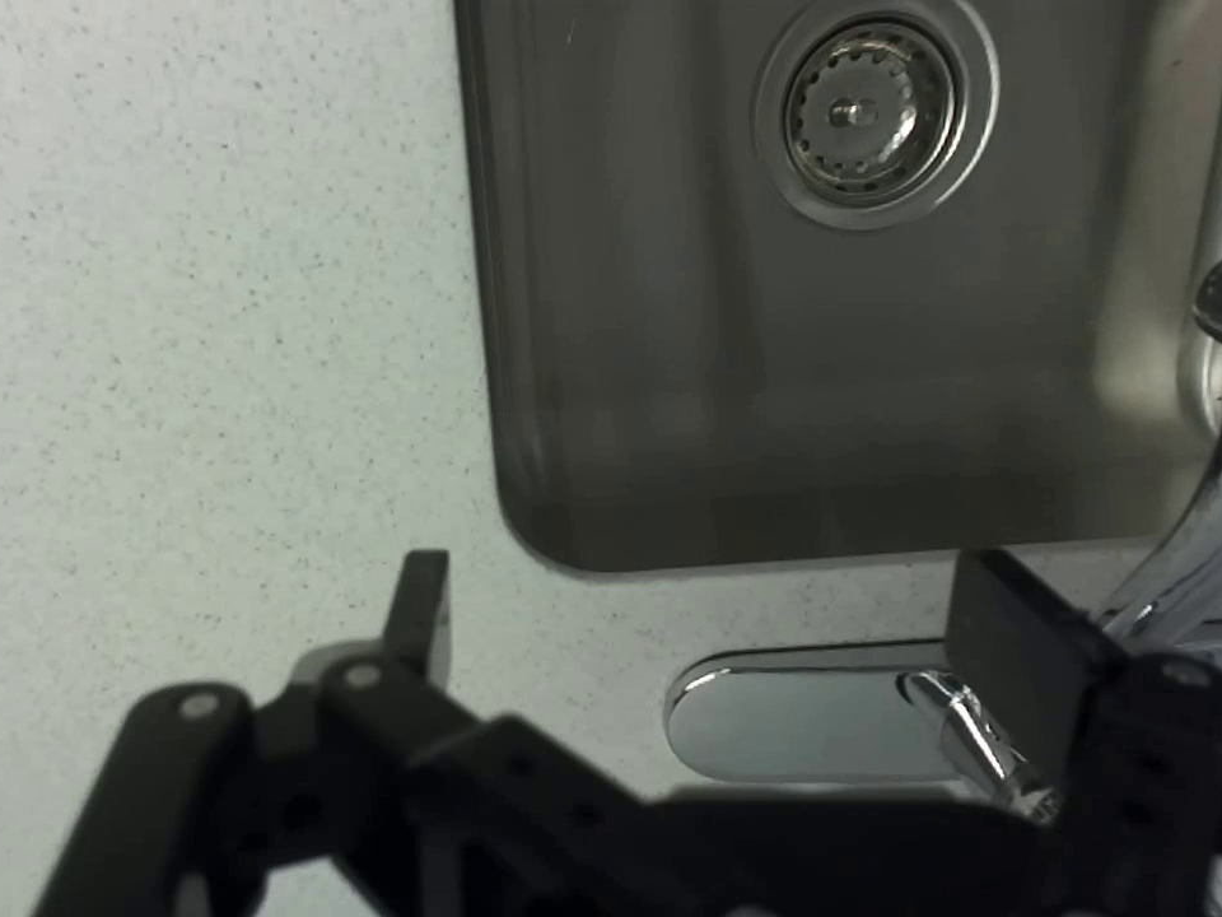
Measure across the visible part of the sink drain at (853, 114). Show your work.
True size ≈ 11.6 cm
Endpoints: (755, 114), (994, 114)
Size in the image = 994 - 755 = 239 px
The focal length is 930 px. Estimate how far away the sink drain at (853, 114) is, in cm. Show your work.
Depth = focal length · true size / size in the image = 930 · 11.6 / 239 = 45.1 cm
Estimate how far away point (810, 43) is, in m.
0.446
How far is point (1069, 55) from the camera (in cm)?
44.2
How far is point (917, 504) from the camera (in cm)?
48.9
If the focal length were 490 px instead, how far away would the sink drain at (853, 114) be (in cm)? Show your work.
Depth = focal length · true size / size in the image = 490 · 11.6 / 239 = 23.8 cm
